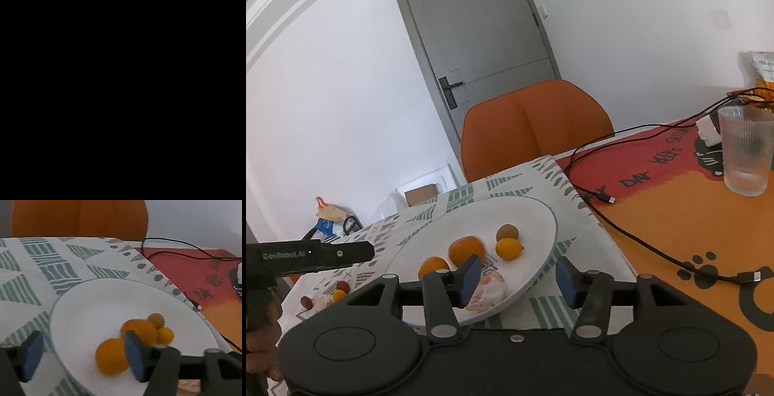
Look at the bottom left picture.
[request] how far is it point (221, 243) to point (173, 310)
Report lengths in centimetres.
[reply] 66.3
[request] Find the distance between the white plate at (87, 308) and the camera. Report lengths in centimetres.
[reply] 29.1
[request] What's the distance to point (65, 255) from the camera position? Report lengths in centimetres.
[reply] 42.4
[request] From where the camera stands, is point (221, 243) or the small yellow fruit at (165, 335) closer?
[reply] small yellow fruit at (165, 335)
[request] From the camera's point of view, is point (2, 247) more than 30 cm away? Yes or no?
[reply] yes
